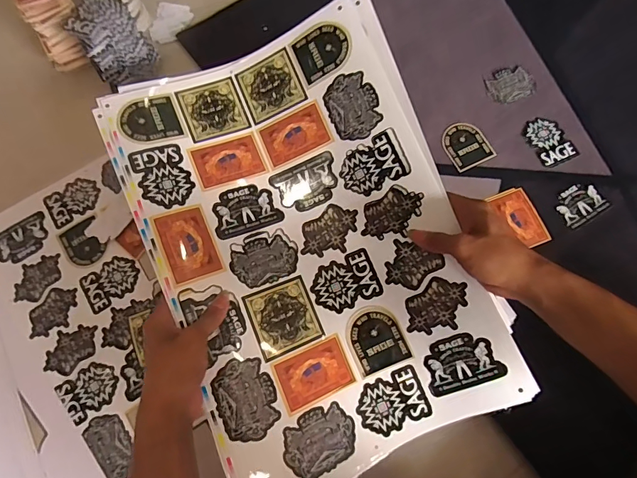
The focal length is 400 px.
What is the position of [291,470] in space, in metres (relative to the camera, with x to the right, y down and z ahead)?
(-0.027, 0.227, 0.401)

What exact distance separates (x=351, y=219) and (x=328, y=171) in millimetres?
63

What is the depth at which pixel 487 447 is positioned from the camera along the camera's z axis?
46.8 cm

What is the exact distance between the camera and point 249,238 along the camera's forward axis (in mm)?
459

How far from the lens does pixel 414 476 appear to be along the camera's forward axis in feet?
1.509

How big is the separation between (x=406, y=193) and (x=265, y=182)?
0.542 feet

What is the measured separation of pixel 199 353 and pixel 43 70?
0.582 metres

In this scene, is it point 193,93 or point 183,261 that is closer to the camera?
point 183,261

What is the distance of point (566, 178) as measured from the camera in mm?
557

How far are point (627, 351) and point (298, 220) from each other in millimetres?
328

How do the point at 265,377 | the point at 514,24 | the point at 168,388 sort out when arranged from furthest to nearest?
the point at 514,24 → the point at 265,377 → the point at 168,388

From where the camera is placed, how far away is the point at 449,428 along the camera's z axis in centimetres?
47.6

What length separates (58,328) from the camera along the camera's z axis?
0.522 m

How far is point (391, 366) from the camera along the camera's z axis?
45.3cm

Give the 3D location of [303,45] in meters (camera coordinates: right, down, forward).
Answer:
(-0.018, -0.232, 0.477)

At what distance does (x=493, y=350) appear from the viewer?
42.6 cm

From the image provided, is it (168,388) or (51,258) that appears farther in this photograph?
(51,258)

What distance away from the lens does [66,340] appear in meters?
0.519

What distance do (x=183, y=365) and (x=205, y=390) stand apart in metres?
0.053

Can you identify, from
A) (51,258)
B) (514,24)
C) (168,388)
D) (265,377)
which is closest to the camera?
(168,388)

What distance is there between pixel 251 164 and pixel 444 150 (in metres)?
0.280

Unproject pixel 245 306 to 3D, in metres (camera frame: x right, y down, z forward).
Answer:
(-0.078, 0.073, 0.433)
